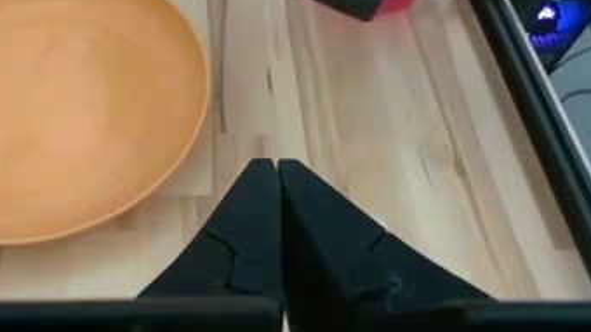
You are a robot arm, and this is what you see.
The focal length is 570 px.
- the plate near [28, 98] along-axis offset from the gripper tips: 29.6 cm
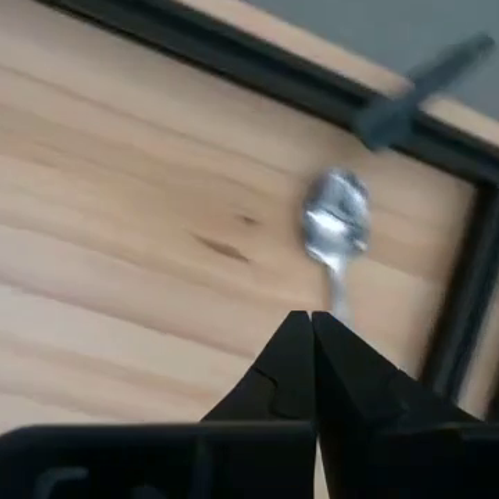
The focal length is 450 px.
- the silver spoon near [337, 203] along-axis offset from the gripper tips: 15.2 cm
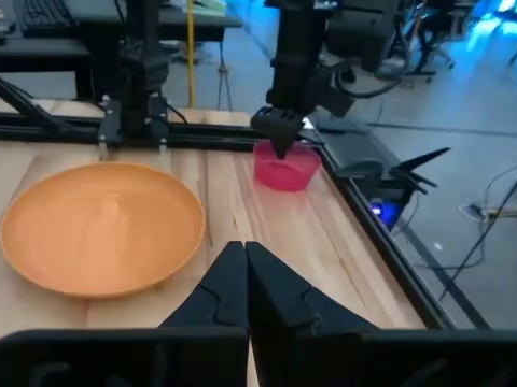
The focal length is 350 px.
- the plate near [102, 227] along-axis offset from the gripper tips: 32.7 cm
